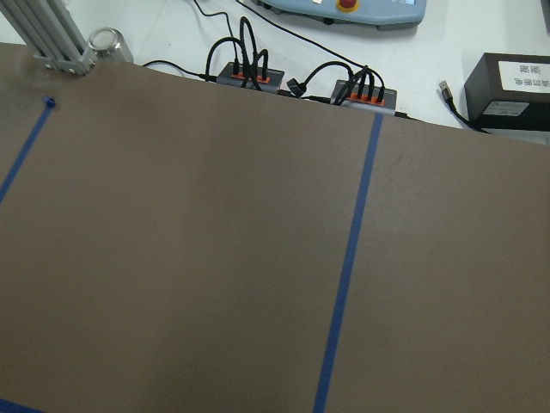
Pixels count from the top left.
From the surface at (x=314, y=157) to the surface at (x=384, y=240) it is 12.3 centimetres.
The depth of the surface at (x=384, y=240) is 42.3 centimetres.
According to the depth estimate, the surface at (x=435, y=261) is 41.4 centimetres from the camera.
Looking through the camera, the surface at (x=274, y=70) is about 61.8 centimetres away.
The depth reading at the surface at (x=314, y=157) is 46.2 centimetres.
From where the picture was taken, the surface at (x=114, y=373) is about 38.0 centimetres away.
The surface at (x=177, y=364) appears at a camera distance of 38.2 centimetres.
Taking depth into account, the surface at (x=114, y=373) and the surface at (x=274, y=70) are 46.6 centimetres apart.
